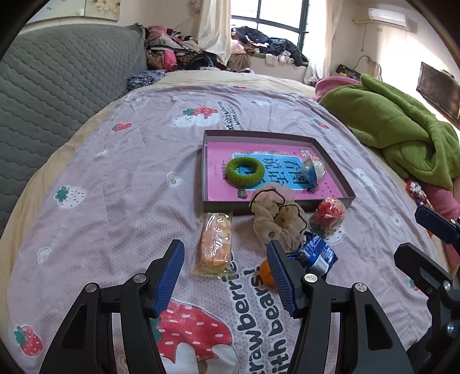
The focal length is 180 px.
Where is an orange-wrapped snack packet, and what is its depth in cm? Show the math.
Pixel: (214, 249)
Edges: (199, 244), (231, 244)
Span in the image = 231 - 199 = 32 px
True span ≈ 4.0 cm
Distance = focal length × true span / span in the image = 180 × 4.0 / 32 = 22.5 cm
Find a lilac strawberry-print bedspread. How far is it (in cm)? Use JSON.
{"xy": [126, 195], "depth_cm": 27.8}
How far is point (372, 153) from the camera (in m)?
0.514
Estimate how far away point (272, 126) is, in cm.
51.3
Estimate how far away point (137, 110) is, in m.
0.542
